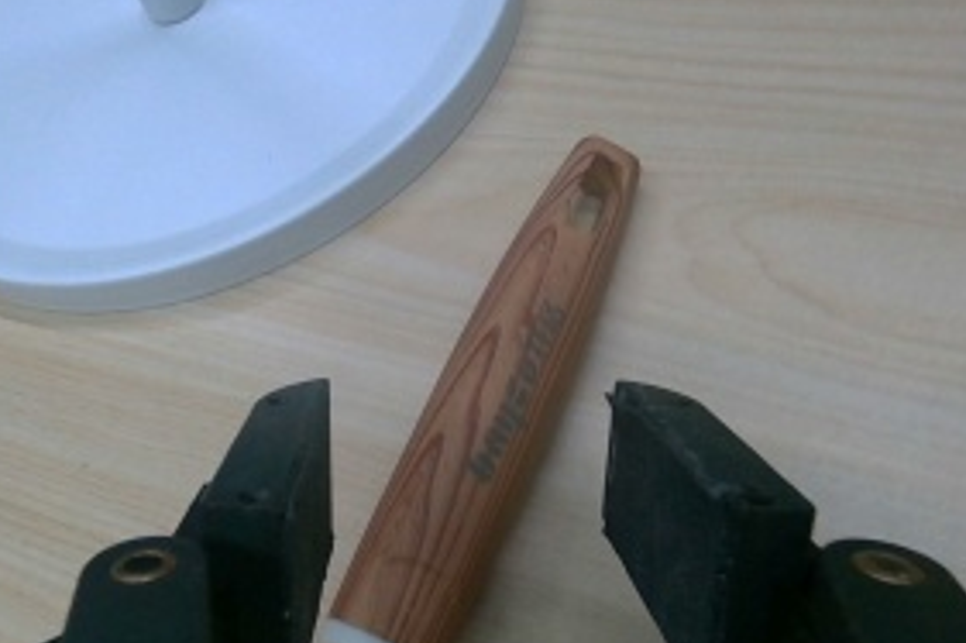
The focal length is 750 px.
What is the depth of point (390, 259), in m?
0.181
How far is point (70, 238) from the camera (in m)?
0.195
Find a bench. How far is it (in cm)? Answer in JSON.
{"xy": [919, 201], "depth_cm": 15.7}
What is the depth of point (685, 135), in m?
0.178
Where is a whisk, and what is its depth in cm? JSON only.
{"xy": [489, 434], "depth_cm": 13.3}
